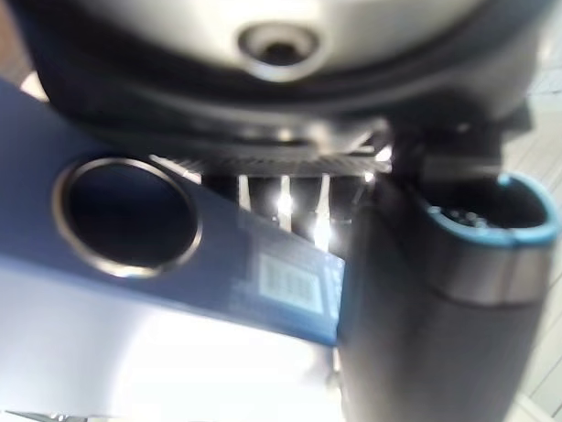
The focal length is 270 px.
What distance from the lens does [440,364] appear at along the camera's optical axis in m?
0.051

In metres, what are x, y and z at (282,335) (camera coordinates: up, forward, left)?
(-0.033, 0.069, 0.000)

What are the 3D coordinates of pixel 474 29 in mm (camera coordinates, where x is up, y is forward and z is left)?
(27, 41, -28)

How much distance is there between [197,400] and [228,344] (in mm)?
28

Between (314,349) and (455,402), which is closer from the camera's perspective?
(455,402)

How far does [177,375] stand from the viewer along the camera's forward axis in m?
0.070

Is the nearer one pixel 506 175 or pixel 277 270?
pixel 506 175

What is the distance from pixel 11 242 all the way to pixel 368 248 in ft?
0.212

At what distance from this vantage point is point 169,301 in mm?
55

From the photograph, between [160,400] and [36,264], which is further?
[160,400]

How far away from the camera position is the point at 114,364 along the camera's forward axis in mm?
61

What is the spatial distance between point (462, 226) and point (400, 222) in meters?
0.011

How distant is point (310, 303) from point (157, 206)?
0.050 m

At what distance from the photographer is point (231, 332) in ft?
0.209

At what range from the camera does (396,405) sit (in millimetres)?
58

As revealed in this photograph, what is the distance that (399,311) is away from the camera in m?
0.055

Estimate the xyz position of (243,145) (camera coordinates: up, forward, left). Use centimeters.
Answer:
(1.4, 6.1, 0.8)

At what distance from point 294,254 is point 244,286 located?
2.4 cm

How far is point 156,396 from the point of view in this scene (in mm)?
73

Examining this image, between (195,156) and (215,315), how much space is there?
37mm

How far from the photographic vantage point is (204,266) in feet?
0.210
